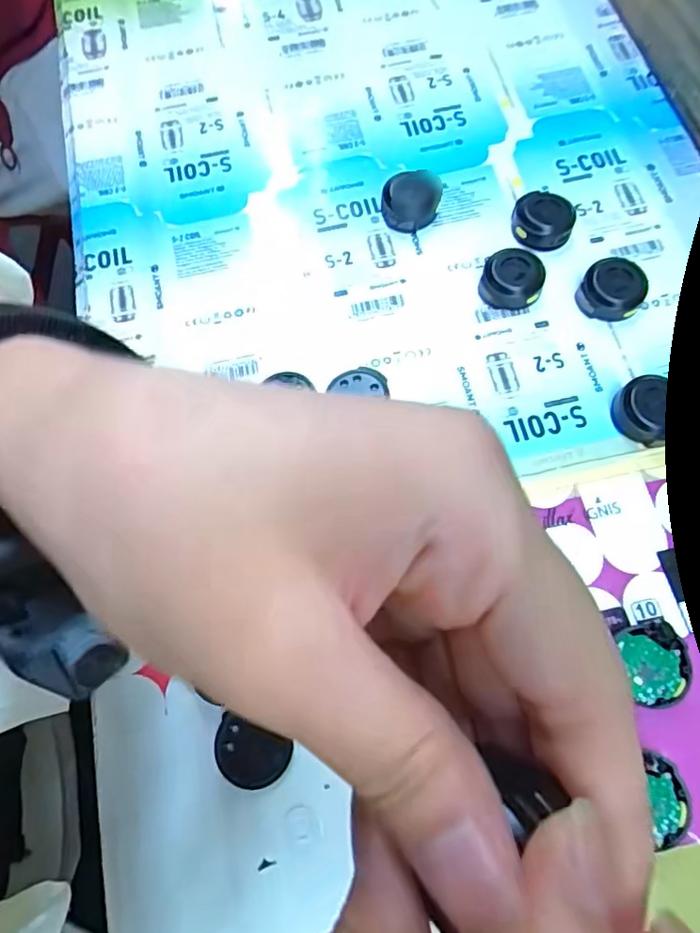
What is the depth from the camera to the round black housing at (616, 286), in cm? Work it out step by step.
Opposite edges: (577, 290), (648, 290)
Real span across the line of sight ≈ 3.5 cm
Span in the image = 648 − 577 = 71 px
Focal length ≈ 580 px
Depth = focal length × real span / span in the image = 580 × 3.5 / 71 = 28.6 cm
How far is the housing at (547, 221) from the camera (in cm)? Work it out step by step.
Opposite edges: (511, 221), (575, 221)
Real span across the line of sight ≈ 3.3 cm
Span in the image = 575 − 511 = 64 px
Depth = focal length × real span / span in the image = 580 × 3.3 / 64 = 29.9 cm
